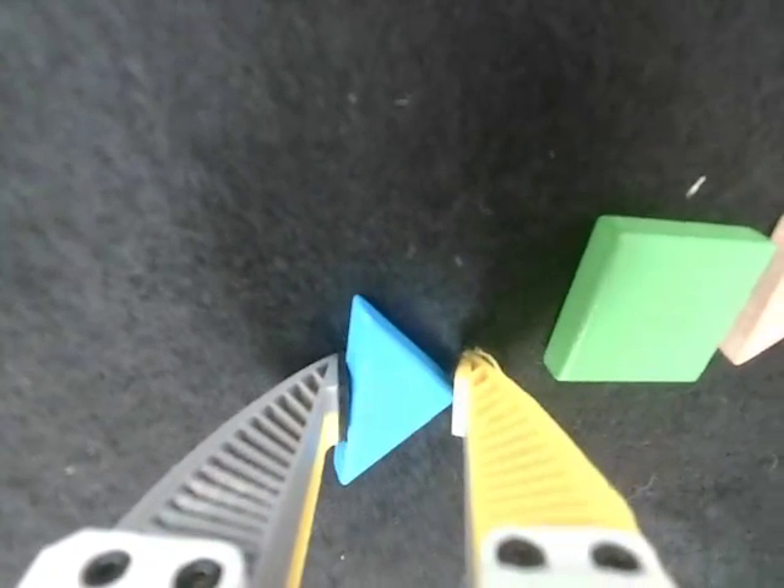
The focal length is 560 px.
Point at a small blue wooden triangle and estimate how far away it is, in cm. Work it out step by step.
Location: (386, 398)
Endpoints: (349, 389), (450, 401)
Apparent size = √((450 - 349)² + (401 - 389)²) = 102 px
Actual size ≈ 2.1 cm
Distance = focal length · actual size / apparent size = 560 · 2.1 / 102 = 11.5 cm
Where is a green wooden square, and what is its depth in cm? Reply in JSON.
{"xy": [657, 301], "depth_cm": 10.9}
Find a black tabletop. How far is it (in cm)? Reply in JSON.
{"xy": [184, 183], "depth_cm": 8.6}
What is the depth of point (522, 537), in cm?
7.5
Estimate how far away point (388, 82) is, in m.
0.083
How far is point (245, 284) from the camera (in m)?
0.098
